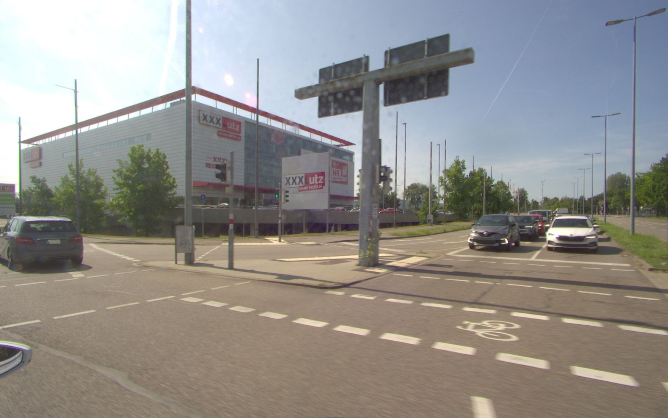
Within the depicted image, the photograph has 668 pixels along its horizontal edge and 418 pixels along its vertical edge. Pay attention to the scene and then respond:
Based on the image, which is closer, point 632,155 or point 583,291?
point 583,291

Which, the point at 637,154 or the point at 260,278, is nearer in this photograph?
the point at 260,278

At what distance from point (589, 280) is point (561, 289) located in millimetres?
1671

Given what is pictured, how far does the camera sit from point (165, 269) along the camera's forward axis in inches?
409

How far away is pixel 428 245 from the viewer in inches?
747

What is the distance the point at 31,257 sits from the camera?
968cm

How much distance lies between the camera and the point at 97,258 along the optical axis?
12.6m

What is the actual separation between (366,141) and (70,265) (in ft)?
33.4

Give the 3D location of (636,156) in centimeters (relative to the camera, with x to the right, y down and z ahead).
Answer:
(1698, -315, 1919)

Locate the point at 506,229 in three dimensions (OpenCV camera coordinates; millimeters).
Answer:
(7448, 589, 14827)

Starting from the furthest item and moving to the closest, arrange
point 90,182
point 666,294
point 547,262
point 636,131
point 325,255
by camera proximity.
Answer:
point 90,182
point 636,131
point 325,255
point 547,262
point 666,294

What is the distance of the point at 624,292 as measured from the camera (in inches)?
284

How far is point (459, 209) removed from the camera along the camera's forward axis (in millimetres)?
56642

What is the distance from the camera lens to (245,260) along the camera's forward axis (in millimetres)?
12381

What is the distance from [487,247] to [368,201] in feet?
23.7

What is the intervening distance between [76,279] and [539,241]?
2229 cm

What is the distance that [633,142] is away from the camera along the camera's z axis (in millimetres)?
19163

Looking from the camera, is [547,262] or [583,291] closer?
[583,291]

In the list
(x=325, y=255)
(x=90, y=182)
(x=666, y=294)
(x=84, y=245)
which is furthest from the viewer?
(x=90, y=182)

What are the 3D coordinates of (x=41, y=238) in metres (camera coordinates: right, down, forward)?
(-8.51, 0.64, 9.94)

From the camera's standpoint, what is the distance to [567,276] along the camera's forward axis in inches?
353

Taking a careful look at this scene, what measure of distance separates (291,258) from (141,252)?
7160 millimetres

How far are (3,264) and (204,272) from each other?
679 centimetres
